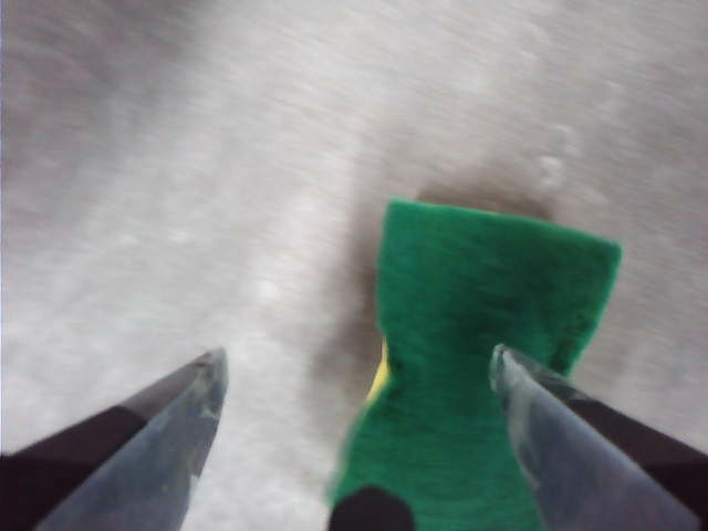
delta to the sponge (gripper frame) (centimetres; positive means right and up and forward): [4, 0, 5]
